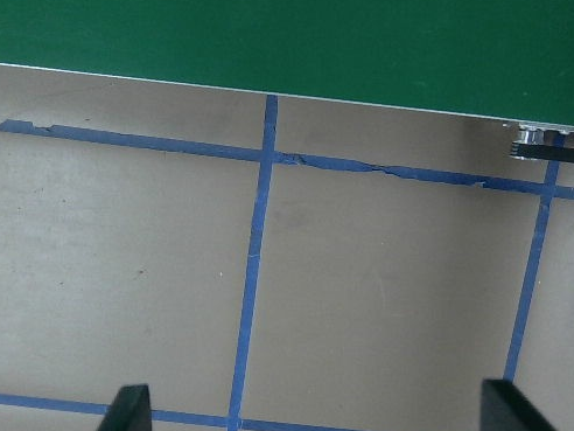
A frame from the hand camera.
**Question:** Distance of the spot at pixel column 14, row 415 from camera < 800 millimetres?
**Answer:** Yes.

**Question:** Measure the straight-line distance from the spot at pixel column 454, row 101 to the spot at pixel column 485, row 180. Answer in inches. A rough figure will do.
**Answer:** About 4 inches.

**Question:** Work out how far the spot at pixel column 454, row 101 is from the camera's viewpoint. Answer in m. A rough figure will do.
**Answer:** It's roughly 0.37 metres from the lens.

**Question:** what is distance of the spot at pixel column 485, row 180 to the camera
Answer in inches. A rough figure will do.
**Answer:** The depth is 18 inches.

